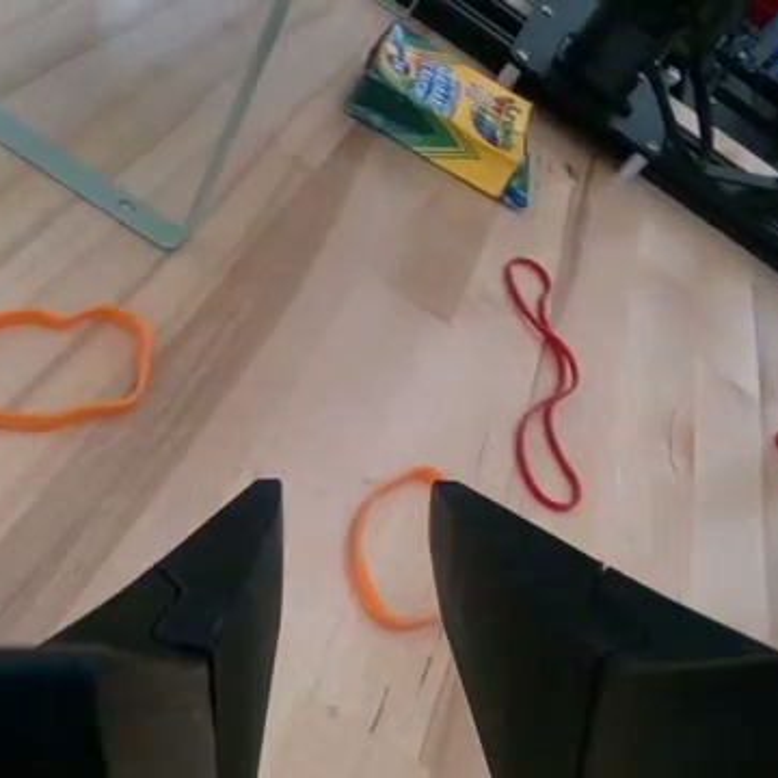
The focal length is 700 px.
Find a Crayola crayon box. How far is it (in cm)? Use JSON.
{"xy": [424, 98], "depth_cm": 37.9}
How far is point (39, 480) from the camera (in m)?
0.203
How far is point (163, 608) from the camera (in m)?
0.067
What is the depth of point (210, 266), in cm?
27.8
